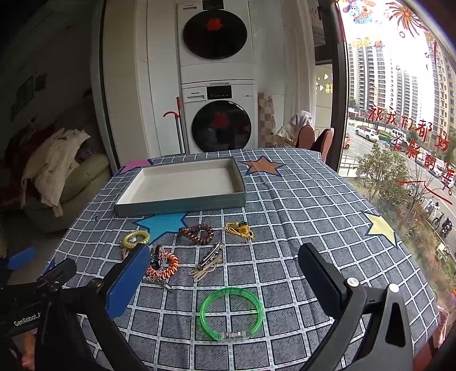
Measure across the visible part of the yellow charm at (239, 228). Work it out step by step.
Real size ≈ 5.2 cm
Edge pixels: (227, 223), (253, 235)
Size in the image = √((253 - 227)² + (235 - 223)²) = 29 px
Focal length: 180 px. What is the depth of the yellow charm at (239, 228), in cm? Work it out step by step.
Distance from the camera = focal length · real size / size in the image = 180 · 5.2 / 29 = 32.3 cm
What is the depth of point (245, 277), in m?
0.227
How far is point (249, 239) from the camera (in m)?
0.291
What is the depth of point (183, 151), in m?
1.314
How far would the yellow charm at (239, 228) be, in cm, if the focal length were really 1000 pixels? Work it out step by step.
Distance from the camera = focal length · real size / size in the image = 1000 · 5.2 / 29 = 179.3 cm
